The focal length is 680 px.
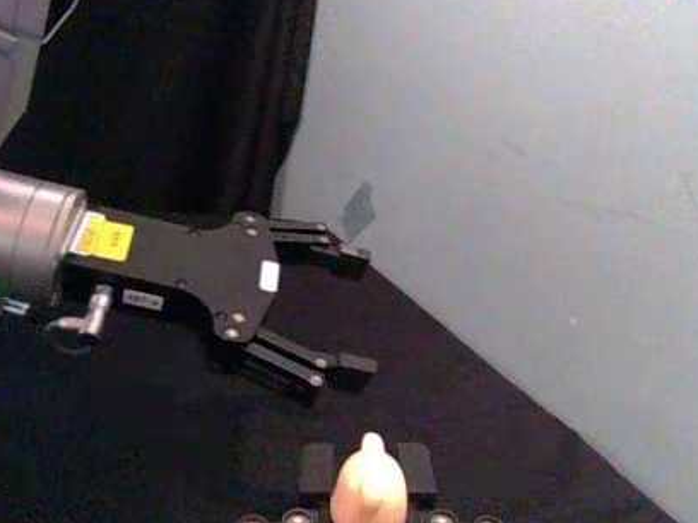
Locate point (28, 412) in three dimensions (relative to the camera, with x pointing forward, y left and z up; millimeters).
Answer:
(392, 189, -89)

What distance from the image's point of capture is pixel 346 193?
2.707 ft

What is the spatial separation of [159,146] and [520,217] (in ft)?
1.830

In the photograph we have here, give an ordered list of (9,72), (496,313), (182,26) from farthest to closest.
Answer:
(182,26) > (496,313) > (9,72)

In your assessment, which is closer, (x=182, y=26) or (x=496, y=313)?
(x=496, y=313)

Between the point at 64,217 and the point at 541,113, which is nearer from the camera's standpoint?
the point at 64,217

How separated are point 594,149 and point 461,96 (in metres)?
0.171

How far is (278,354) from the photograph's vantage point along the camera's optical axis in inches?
11.81

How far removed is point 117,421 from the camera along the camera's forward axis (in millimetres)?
405

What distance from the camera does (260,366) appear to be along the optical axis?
0.298m

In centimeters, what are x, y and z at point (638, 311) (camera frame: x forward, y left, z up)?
(47.7, -20.4, -3.5)

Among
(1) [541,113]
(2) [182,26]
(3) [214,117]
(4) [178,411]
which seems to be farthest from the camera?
(3) [214,117]

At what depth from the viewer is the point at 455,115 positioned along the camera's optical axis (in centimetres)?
65.0

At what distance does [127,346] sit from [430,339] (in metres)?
0.267

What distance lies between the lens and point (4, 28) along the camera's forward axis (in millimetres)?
221

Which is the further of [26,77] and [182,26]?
[182,26]

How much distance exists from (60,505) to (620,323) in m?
0.381

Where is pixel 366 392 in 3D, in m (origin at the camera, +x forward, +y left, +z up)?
(0.507, -0.013, -0.098)

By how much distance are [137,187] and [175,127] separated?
100 millimetres

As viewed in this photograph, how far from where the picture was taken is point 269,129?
928 mm

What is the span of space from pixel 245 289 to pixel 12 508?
0.158 m

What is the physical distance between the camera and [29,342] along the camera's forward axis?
45.9 centimetres

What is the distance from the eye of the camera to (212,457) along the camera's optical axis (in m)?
0.397
